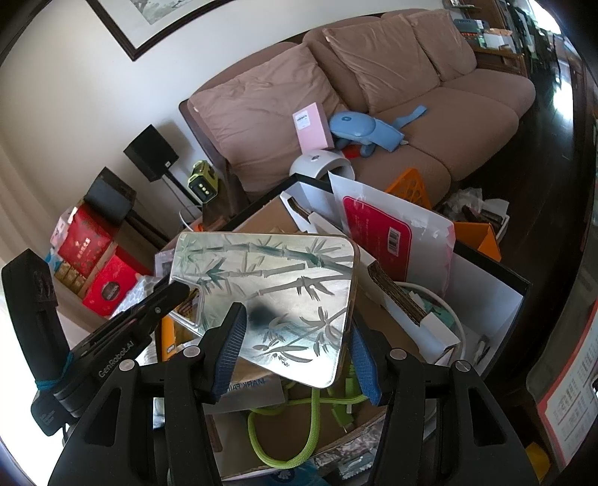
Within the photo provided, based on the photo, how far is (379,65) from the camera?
74.9 cm

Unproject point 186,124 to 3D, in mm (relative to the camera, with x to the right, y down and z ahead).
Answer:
(-526, -605, 922)

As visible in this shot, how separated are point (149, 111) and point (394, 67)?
3.892 ft

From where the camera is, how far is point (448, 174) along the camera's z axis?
56.3 cm

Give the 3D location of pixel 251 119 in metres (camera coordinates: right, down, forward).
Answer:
(-0.155, -0.476, 0.748)

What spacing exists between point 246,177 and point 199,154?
0.437 meters

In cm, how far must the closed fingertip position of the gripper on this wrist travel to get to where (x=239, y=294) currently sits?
3.5

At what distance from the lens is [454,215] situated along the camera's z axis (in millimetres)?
701

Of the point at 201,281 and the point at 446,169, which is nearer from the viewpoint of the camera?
the point at 201,281

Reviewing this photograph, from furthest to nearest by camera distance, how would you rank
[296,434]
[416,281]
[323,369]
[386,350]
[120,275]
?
[120,275] → [416,281] → [296,434] → [323,369] → [386,350]

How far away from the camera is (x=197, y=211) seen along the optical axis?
114.7 cm

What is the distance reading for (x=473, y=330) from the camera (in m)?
0.175

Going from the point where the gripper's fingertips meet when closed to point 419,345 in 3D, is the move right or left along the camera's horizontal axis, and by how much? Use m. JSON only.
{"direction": "right", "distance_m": 0.075}

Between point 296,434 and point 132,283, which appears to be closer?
point 296,434

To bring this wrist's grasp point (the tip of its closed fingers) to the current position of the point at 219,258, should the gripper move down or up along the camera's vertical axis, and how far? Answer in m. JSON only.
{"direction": "up", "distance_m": 0.030}

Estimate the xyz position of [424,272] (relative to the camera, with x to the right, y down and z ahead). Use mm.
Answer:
(118, 22, 183)

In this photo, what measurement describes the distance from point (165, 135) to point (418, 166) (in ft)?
3.606

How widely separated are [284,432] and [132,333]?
14.2 centimetres

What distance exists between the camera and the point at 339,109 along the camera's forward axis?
803 mm

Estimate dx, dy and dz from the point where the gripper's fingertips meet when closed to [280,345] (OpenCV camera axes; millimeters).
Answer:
(-8, 14, -16)

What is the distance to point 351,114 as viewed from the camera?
2.133ft

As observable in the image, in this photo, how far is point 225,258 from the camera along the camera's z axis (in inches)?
5.89

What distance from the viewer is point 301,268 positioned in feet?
0.392

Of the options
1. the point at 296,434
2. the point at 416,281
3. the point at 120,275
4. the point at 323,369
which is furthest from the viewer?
the point at 120,275

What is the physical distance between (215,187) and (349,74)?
78.8cm

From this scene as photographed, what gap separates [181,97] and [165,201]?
0.548 m
